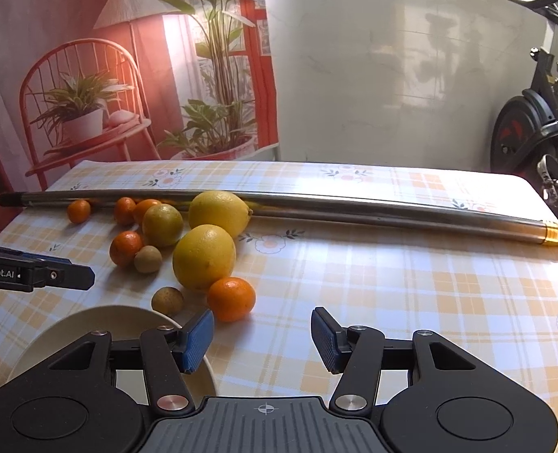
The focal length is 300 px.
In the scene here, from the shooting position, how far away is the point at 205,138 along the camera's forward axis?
1.063m

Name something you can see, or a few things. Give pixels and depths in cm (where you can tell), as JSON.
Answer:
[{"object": "long metal pole", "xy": [316, 207], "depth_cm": 32.2}, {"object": "exercise bike", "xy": [536, 138]}, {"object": "cream plate", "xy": [74, 324], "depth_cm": 21.1}]

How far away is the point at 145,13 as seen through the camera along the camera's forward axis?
706 millimetres

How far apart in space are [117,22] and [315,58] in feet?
2.693

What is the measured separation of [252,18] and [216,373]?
3.686 ft

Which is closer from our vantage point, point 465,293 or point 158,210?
point 465,293

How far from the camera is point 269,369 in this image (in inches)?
8.02

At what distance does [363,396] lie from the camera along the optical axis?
59 mm

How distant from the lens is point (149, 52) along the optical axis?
79.1cm

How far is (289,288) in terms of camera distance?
265mm

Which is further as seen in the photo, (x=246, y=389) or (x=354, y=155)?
(x=354, y=155)

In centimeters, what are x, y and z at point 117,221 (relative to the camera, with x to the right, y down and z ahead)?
(-20.7, -0.8, 35.1)

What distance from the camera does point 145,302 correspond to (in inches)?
10.29

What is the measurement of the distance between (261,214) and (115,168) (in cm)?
36.7

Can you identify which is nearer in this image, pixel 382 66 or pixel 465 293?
pixel 465 293

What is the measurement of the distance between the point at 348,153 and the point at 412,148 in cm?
31.9

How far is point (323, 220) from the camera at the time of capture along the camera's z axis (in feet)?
1.075

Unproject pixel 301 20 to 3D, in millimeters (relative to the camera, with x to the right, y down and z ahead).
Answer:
(108, -877, 1072)
